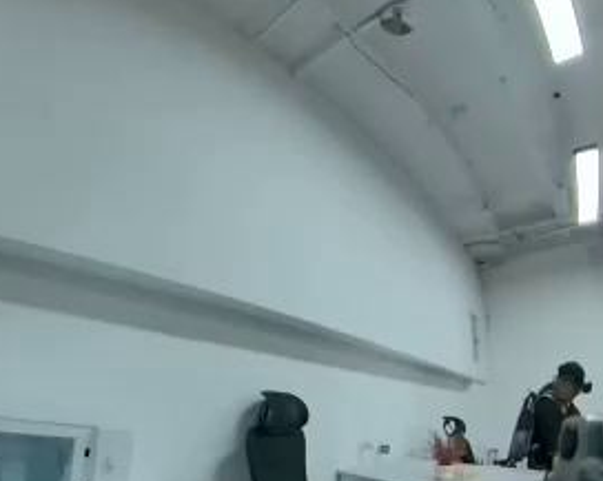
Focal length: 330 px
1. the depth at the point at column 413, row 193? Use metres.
It's roughly 3.047 metres from the lens.
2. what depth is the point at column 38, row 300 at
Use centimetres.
Maybe 77.1 centimetres.
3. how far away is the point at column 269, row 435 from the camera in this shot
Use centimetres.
115.6 centimetres or so.
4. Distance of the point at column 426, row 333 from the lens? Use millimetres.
2514 millimetres or so.
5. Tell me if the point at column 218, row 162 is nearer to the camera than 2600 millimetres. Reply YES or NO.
YES
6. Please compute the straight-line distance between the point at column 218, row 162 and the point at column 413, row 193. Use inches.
83.9 inches or so.
